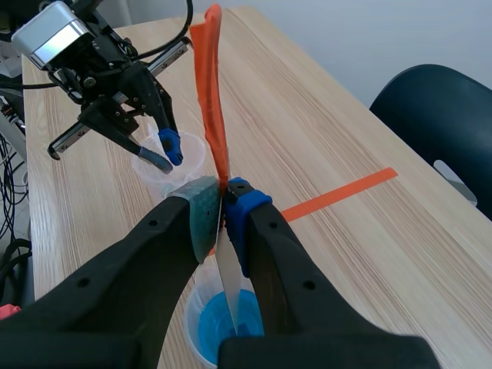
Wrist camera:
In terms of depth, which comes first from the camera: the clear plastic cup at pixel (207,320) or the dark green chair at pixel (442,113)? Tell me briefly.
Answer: Should be the clear plastic cup.
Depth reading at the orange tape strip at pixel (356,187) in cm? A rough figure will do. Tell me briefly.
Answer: Somewhere near 47cm.
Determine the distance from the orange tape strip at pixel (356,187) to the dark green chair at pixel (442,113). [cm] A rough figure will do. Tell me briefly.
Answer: ~23cm
